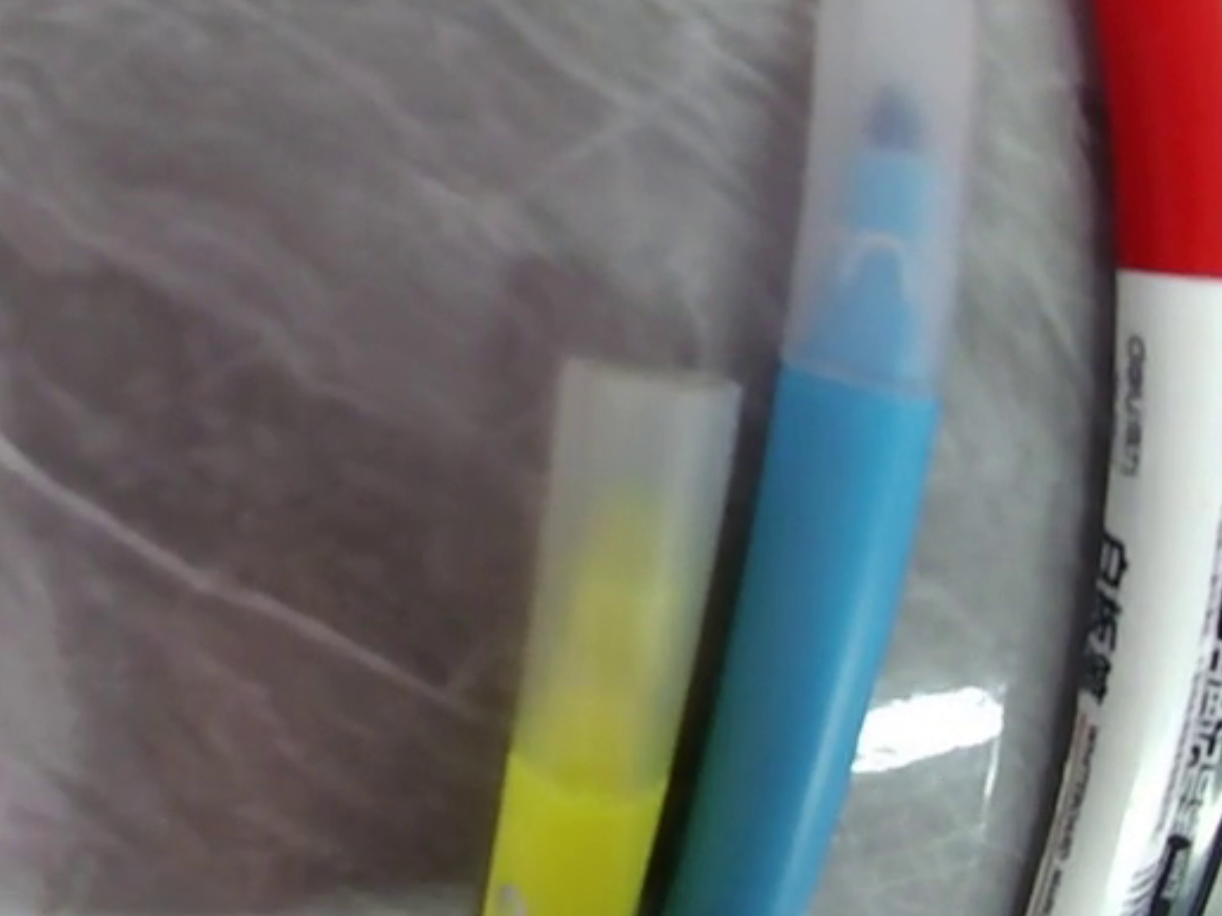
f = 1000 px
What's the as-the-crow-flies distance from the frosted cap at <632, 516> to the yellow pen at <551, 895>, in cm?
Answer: 3.7 centimetres
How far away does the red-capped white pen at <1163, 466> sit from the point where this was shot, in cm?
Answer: 7.9 centimetres
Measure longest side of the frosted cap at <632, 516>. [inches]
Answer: 1.4 inches
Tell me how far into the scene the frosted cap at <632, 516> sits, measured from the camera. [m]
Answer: 0.080 metres
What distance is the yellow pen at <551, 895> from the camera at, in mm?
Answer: 87 millimetres
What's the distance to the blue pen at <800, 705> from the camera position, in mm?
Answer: 84 millimetres
